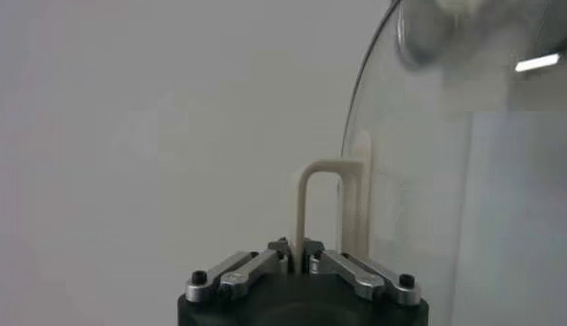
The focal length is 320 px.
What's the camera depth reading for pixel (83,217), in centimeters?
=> 59.3 cm
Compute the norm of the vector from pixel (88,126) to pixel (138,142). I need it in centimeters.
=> 9.6 cm
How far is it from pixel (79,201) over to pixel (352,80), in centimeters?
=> 56.6 cm
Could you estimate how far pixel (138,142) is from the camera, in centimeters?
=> 59.3 cm
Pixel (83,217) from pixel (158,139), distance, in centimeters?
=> 20.6 cm
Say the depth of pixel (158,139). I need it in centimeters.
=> 59.5 cm
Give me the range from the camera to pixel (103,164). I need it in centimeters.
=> 59.1 cm
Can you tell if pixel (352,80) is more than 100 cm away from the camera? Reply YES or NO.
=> NO
